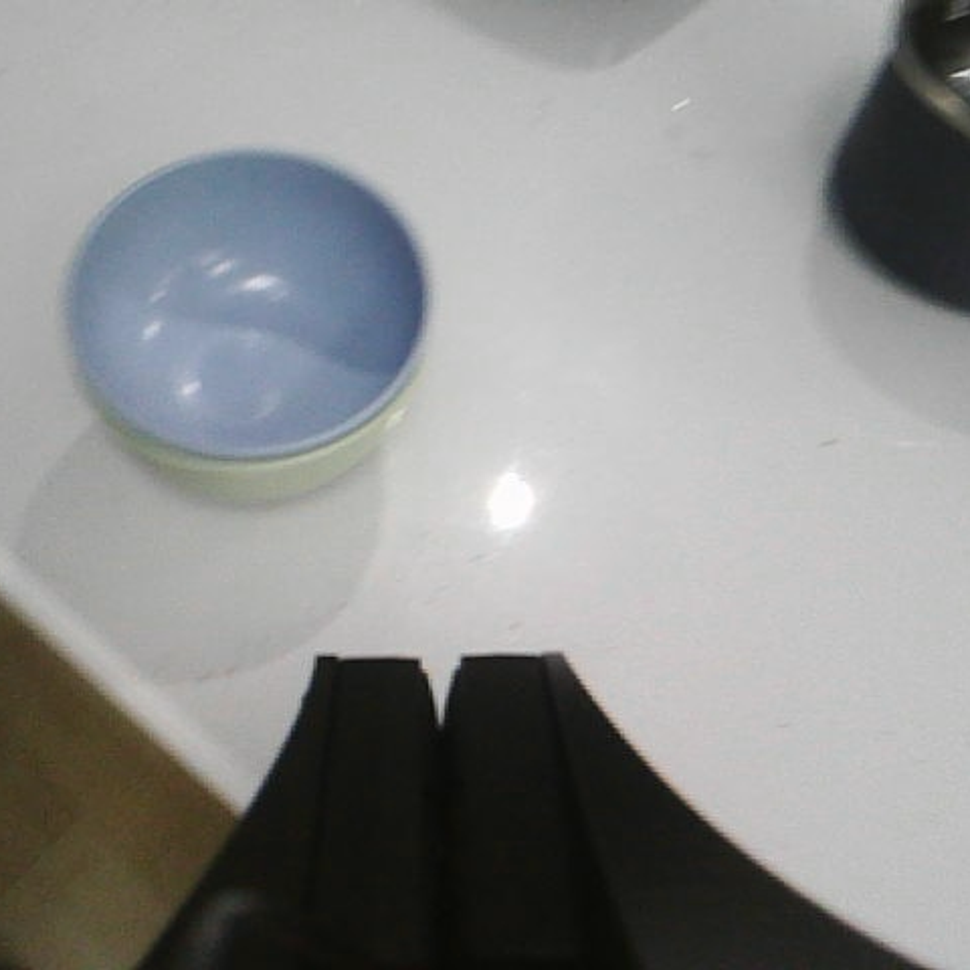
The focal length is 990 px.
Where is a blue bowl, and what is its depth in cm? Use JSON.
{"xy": [247, 287], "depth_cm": 42.8}
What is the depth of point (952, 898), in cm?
33.9
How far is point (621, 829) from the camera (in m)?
0.081
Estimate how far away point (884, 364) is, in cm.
47.3
